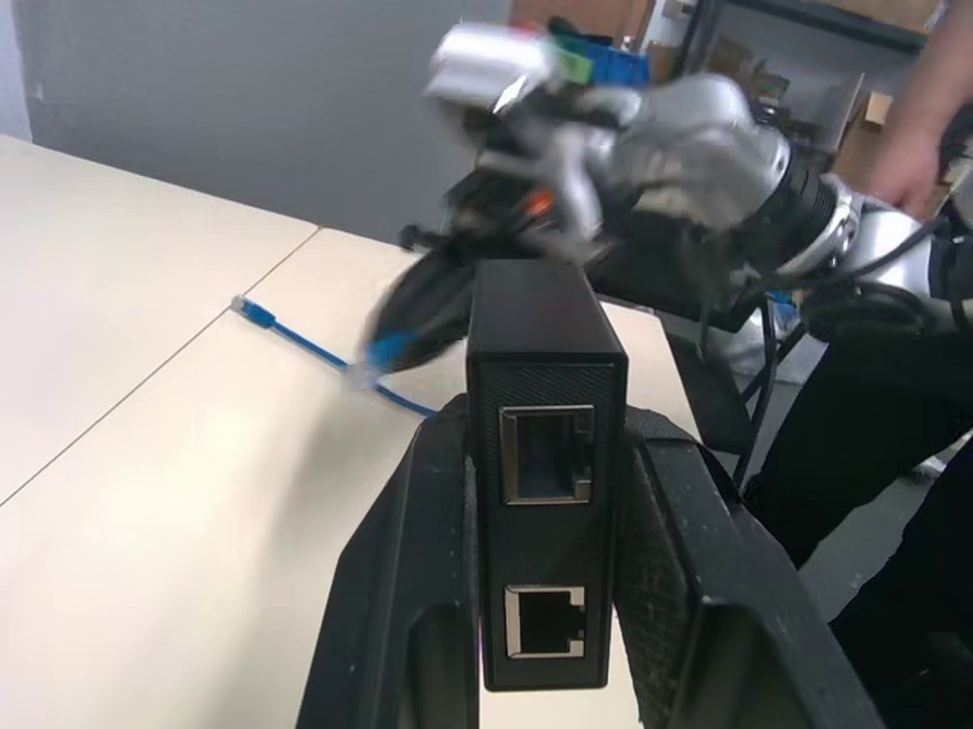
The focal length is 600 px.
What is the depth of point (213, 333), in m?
0.418
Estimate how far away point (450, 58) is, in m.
0.219
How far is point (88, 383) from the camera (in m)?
0.344
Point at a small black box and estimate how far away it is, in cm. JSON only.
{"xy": [545, 356], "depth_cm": 7.4}
